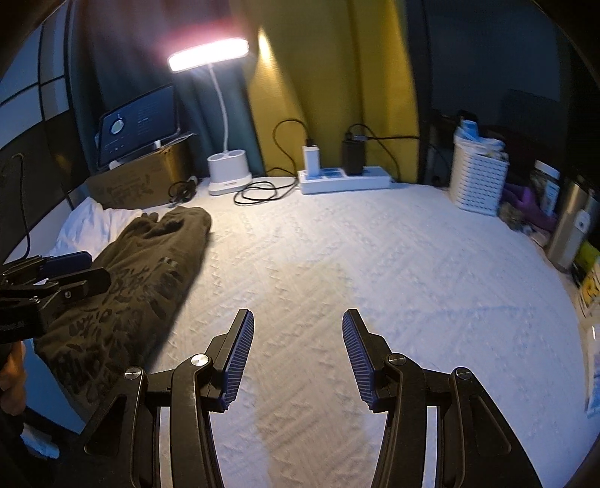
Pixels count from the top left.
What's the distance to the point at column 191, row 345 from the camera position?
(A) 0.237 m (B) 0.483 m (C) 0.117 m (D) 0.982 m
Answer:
A
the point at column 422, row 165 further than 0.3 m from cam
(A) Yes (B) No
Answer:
A
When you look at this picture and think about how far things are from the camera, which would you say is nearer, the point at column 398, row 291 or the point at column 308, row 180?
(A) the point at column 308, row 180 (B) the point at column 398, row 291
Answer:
B
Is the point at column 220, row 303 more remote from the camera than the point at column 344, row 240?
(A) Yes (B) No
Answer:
B
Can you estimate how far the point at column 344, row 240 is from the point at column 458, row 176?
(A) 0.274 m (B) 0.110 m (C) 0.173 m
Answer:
A
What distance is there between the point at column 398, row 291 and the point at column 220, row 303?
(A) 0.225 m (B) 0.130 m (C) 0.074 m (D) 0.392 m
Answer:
A
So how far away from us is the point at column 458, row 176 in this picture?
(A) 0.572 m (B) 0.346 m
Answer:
B
